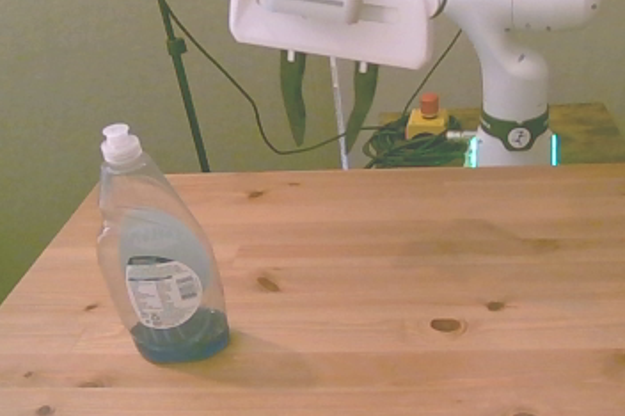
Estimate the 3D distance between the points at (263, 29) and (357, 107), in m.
0.117
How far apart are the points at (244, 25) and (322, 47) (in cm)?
8.0
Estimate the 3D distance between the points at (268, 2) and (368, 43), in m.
0.103
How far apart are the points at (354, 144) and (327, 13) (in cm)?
13.1
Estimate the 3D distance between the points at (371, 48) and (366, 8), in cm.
3.7
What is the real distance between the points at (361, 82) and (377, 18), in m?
0.065
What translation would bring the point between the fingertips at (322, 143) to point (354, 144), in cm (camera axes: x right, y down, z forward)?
3.5, 0.4, -1.8
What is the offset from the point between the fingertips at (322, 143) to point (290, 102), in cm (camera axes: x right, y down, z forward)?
-3.0, -3.9, -2.2
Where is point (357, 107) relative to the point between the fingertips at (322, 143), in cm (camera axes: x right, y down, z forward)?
4.0, -3.2, -3.5
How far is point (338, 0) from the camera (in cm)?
65.3
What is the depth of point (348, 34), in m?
0.661
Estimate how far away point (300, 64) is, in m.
0.699
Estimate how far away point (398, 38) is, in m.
0.653
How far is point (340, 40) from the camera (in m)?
0.664
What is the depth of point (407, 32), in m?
0.649
